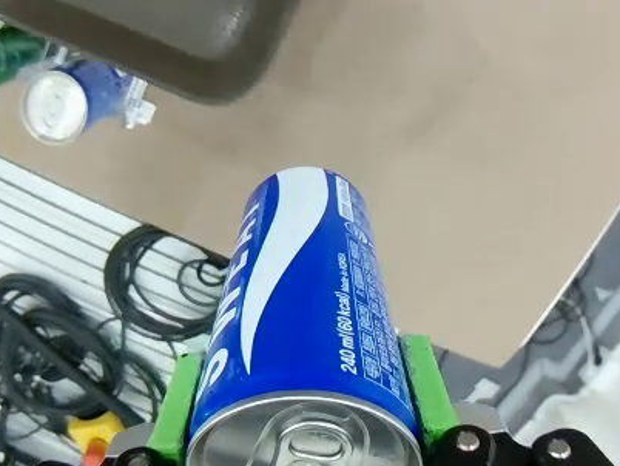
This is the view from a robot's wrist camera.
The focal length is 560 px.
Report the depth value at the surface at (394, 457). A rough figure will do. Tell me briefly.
The surface at (394, 457) sits 0.11m from the camera.

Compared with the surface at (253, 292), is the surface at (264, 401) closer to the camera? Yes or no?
yes

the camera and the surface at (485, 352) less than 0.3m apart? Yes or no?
no

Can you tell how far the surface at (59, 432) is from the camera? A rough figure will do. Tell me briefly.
In camera coordinates, the surface at (59, 432) has a depth of 0.81m.

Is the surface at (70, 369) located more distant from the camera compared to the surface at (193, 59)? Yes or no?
yes

